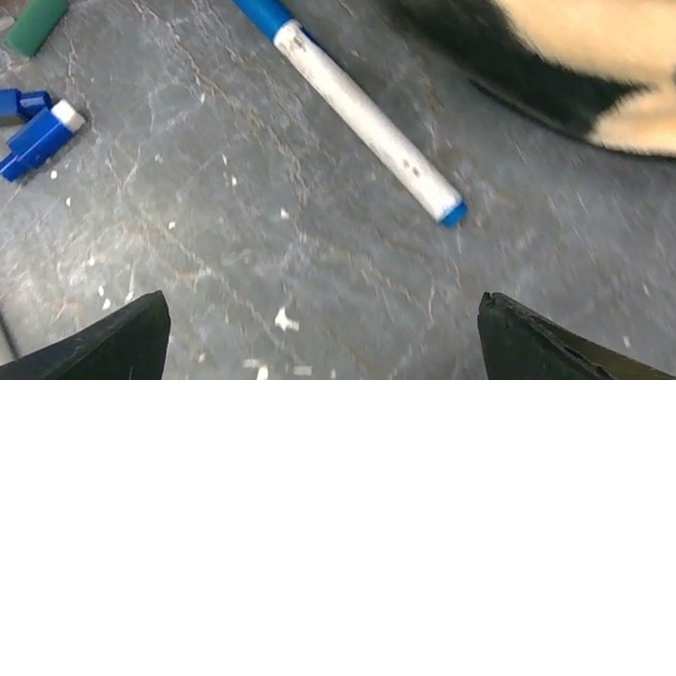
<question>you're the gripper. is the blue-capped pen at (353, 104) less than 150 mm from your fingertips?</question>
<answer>Yep.</answer>
